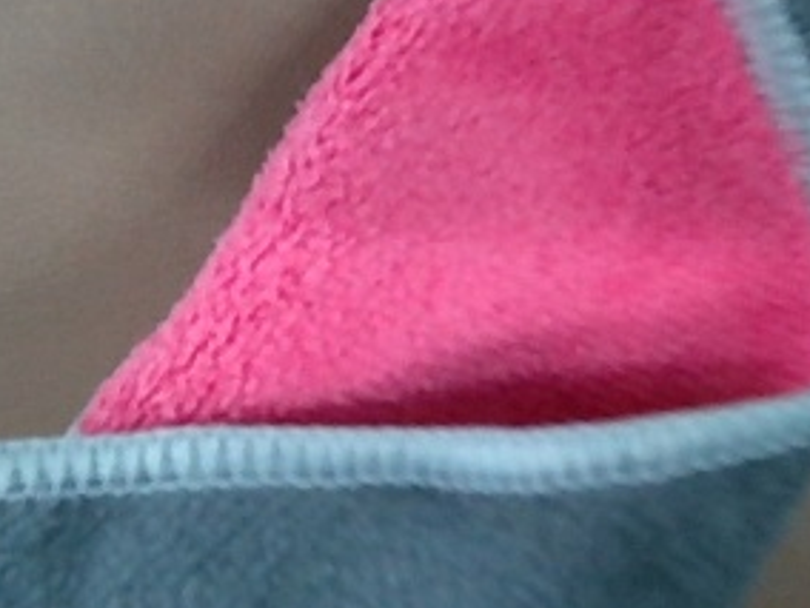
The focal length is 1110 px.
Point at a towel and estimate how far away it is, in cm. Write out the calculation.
Position in the image: (363, 589)
Edges: (277, 148), (744, 597)
Size in the image = √((744 − 277)² + (597 − 148)²) = 648 px
Real size ≈ 6.7 cm
Distance from the camera = focal length × real size ÷ size in the image = 1110 × 6.7 ÷ 648 = 11.5 cm
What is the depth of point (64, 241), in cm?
14.6
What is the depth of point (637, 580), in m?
0.106
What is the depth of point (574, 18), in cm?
12.0
